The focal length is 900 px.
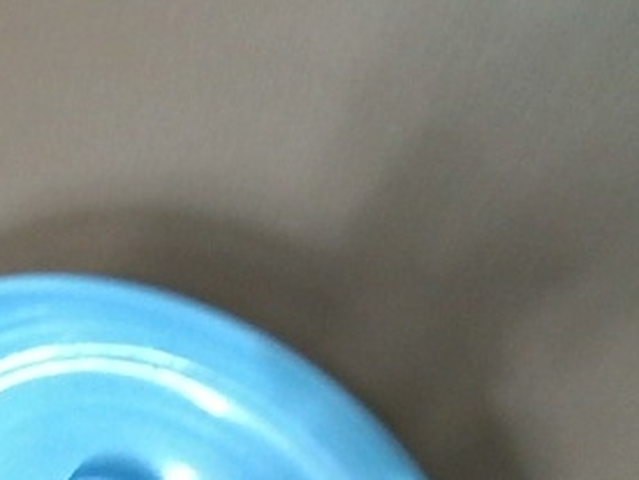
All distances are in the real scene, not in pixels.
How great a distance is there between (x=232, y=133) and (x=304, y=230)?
0.089 feet

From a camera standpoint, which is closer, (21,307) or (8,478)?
(21,307)

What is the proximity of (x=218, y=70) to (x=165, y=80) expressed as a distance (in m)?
0.013

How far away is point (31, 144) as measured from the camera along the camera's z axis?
213mm

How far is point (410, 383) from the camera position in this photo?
206mm

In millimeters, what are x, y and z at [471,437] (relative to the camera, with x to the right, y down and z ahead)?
(34, 45, 205)

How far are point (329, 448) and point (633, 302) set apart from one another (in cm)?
7.1

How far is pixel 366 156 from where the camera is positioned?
19.9 centimetres

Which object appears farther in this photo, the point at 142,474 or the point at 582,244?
the point at 142,474

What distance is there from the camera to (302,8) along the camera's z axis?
196 millimetres

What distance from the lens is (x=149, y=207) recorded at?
21.0cm

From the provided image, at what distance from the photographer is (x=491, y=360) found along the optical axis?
202 mm

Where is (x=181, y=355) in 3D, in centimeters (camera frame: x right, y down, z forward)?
(-3.2, 2.7, 20.5)

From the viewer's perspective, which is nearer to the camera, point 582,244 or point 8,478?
point 582,244

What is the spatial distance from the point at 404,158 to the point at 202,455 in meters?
0.084

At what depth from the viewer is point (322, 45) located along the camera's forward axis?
196 millimetres

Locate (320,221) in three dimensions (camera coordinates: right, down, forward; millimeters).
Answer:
(0, -4, 203)

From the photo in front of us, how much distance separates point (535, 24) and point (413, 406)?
84 millimetres

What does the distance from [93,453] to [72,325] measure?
36mm

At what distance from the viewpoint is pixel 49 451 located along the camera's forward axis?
0.223 meters

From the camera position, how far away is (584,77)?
18.8 centimetres
